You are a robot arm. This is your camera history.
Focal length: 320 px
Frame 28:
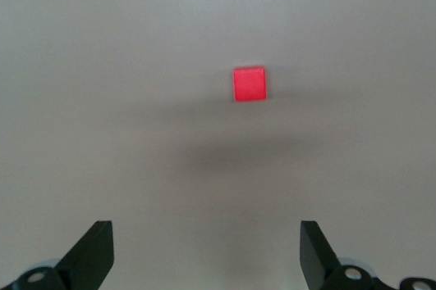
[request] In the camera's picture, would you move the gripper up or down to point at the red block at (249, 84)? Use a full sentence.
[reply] In my own camera frame, to point at the red block at (249, 84) I have to go up.
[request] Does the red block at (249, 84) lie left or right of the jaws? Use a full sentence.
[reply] Relative to my fingers, the red block at (249, 84) is on my right.
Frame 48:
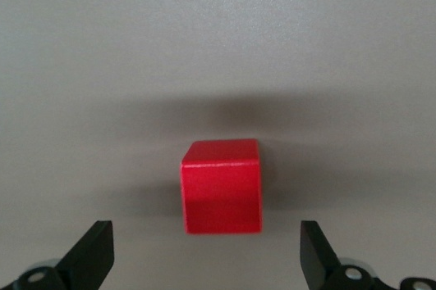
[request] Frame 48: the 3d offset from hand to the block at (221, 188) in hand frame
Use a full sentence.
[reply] The three-part move needed to put the fingertips on the block at (221, 188) is 0.3 inches to the right, 0.4 inches up and 1.3 inches forward.
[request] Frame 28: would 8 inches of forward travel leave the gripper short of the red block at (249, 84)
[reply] yes
